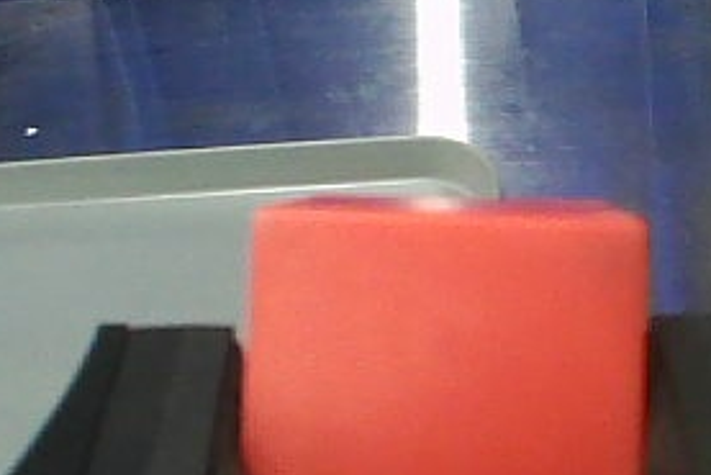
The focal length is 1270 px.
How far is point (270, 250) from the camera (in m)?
0.11
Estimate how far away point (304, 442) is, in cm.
10.7
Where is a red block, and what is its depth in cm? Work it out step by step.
Pixel: (442, 432)
Edge pixels: (245, 407), (643, 416)
Apparent span = sqrt((643 - 245)^2 + (416 - 407)^2) = 398 px
Real span: about 3.4 cm
Depth = focal length * real span / apparent span = 1270 * 3.4 / 398 = 10.8 cm
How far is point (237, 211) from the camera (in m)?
0.48
